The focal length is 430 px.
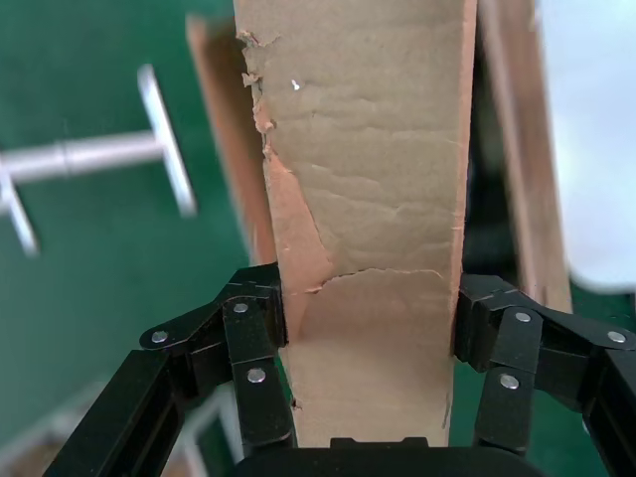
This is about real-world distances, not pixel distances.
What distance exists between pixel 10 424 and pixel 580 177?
3.647 metres

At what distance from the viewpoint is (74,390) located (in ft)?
8.076

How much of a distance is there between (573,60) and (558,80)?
25 mm

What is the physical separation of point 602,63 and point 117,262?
1914mm

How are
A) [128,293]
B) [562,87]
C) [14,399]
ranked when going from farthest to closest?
[14,399] → [128,293] → [562,87]

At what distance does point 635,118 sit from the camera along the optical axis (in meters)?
0.490

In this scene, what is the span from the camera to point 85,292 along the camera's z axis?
2096 millimetres

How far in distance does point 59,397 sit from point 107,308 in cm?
93.0

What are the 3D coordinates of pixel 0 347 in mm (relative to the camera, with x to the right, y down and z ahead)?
(-1936, 665, 2620)

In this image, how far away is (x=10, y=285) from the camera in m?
2.330

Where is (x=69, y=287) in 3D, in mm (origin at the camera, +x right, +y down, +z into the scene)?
(-1234, 245, 2139)

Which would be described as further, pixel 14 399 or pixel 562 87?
pixel 14 399

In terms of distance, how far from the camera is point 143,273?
1892 millimetres

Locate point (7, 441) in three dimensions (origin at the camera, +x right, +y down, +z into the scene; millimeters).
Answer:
(-2191, 1436, 3022)

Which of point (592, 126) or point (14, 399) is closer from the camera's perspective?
point (592, 126)

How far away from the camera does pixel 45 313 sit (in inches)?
90.56

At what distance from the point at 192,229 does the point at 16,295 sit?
4.504 ft

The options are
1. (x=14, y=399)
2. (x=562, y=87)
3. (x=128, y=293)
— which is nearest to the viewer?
(x=562, y=87)

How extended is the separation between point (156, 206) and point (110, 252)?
0.409m

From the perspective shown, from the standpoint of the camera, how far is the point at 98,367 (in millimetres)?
2284

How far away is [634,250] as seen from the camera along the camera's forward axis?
546 mm

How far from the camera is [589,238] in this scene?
0.559 metres
